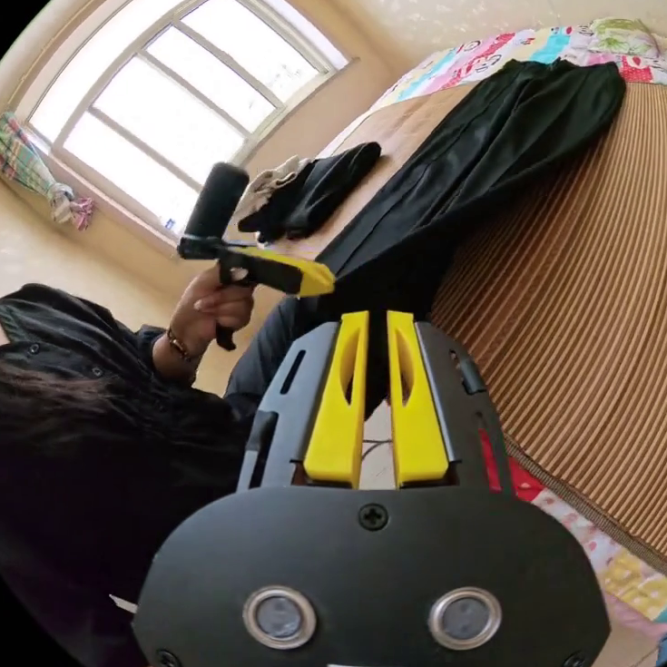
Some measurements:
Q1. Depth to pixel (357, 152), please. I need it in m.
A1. Its depth is about 0.60 meters.

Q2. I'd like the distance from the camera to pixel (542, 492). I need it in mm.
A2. Close to 143 millimeters.

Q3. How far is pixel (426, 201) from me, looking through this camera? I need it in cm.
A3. I'd say 38 centimeters.

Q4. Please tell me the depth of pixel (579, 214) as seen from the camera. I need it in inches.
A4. Roughly 8 inches from the viewpoint.

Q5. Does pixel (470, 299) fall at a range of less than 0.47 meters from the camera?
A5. yep

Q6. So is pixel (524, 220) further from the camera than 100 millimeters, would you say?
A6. yep

